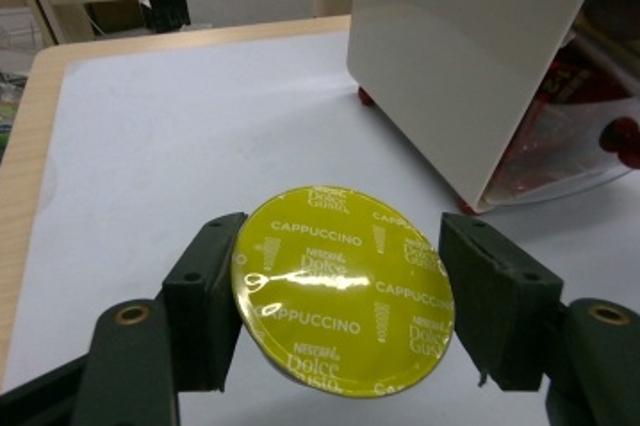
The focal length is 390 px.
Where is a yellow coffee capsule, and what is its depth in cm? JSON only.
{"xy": [341, 289], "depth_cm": 8.4}
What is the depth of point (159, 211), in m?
0.21
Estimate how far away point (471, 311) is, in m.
0.09
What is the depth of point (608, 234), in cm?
21.4
